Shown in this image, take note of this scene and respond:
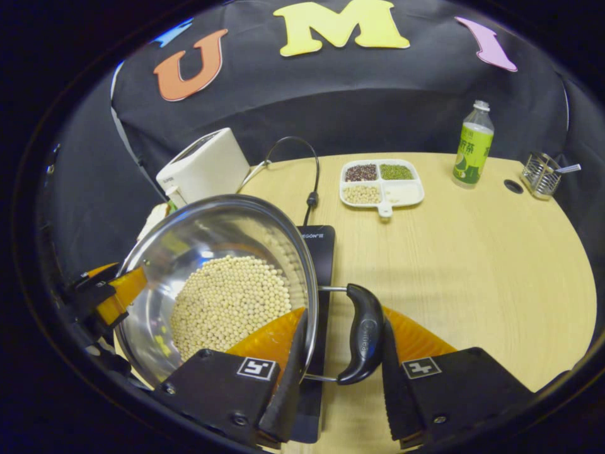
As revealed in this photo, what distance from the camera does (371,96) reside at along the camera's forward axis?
0.413 meters

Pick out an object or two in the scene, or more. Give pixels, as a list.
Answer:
- black induction cooktop (318, 252)

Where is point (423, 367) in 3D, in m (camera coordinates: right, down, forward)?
(0.046, 0.065, 0.051)

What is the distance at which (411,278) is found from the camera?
23.0 cm

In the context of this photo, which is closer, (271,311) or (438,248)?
(271,311)

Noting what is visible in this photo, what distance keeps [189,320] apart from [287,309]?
5.10 inches

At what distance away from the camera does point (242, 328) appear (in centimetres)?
17.2

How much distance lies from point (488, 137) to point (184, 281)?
0.551 m

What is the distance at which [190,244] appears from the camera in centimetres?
24.1

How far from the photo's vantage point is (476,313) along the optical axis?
159 millimetres

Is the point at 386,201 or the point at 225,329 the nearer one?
the point at 225,329

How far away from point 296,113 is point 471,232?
0.536 meters

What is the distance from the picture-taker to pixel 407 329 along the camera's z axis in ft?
0.297

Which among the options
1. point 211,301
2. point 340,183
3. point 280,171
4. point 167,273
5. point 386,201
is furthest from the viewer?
point 280,171

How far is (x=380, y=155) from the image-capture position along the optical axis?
44.6cm

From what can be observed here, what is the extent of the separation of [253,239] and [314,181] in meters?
0.250

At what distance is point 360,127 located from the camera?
49.6 centimetres

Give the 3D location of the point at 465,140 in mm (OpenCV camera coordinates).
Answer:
(285, -187, 244)
